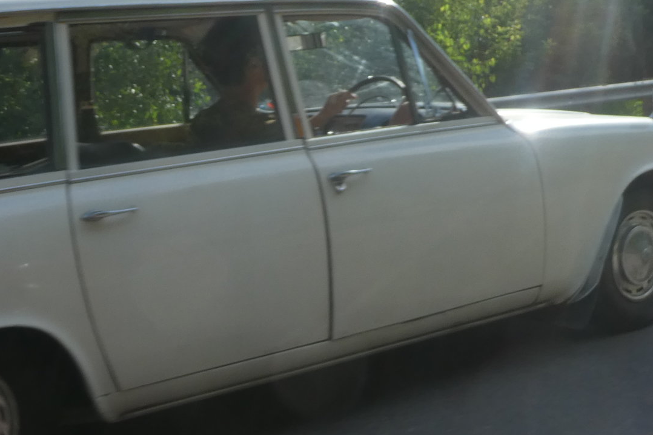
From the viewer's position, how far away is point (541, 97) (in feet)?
53.9

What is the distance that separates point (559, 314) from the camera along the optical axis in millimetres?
5882

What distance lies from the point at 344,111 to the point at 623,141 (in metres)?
1.42

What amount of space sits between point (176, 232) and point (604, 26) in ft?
121

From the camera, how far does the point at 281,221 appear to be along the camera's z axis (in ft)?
14.9

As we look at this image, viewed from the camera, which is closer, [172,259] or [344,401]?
[172,259]

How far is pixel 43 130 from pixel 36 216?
32 centimetres

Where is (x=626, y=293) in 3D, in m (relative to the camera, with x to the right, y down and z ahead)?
(1.36, 0.35, 5.98)

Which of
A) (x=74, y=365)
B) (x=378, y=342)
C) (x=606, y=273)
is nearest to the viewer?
(x=74, y=365)

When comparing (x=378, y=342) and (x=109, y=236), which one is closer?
(x=109, y=236)

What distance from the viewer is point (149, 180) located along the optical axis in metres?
4.30

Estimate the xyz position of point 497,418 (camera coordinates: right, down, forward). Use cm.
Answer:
(65, 77, 498)

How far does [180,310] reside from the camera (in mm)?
4285

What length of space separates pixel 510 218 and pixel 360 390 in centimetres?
95

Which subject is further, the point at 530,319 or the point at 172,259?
the point at 530,319

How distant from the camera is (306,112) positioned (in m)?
4.82

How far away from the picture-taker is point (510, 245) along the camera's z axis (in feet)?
17.2

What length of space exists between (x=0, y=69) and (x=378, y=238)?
1.53 metres

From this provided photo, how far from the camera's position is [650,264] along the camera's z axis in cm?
604

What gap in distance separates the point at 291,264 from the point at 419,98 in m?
1.06

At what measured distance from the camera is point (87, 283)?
13.4 ft

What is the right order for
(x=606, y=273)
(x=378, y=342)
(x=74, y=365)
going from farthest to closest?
1. (x=606, y=273)
2. (x=378, y=342)
3. (x=74, y=365)

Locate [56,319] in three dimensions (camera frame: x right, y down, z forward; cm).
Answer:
(-85, 32, 401)
